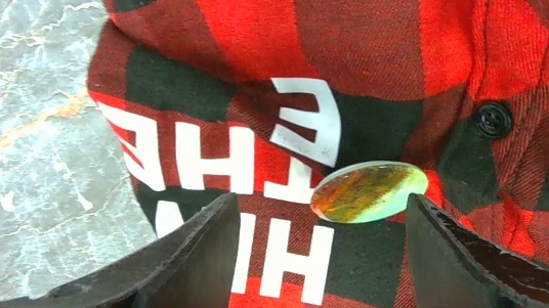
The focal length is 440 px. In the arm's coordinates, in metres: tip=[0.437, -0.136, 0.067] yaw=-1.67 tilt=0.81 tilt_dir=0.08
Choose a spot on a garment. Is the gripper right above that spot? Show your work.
Garment: pixel (323, 31)
Where the gripper would land: (328, 199)
Gap right in the image ≈ 0.001 m
Gap up in the image ≈ 0.057 m
Image right, in the arm's axes = (cos(yaw), sin(yaw)) = (cos(-1.67), sin(-1.67)) = (-0.099, -0.995)
Image up, in the arm's axes = (-sin(yaw), cos(yaw)) = (0.995, -0.099)
Move = gap right × image right + gap up × image up = 0.001 × (-0.099, -0.995) + 0.057 × (0.995, -0.099) = (0.057, -0.007) m
New position = tip + move = (0.437, -0.136) + (0.057, -0.007) = (0.494, -0.143) m
Length of the move = √(0.057² + (-0.007)²) = 0.057 m
Lined up (within 0.02 m)? 0.057 ≥ 0.02, so no
